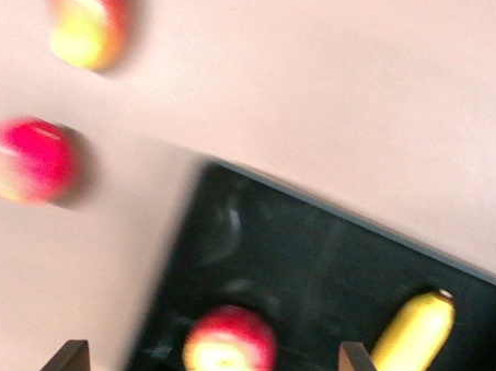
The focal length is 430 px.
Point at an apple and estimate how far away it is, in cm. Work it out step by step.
Location: (229, 349)
Edge pixels: (187, 334), (272, 370)
Size in pixels = √((272 − 187)² + (370 − 334)²) = 92 px
Physical size ≈ 8.0 cm
Depth = focal length × physical size / size in pixels = 430 × 8.0 / 92 = 37.4 cm
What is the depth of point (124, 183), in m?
0.41
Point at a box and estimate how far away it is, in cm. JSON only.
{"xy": [325, 265], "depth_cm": 39.3}
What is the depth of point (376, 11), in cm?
35.2
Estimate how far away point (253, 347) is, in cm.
35.6
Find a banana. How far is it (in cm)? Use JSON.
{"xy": [414, 339], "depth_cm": 35.2}
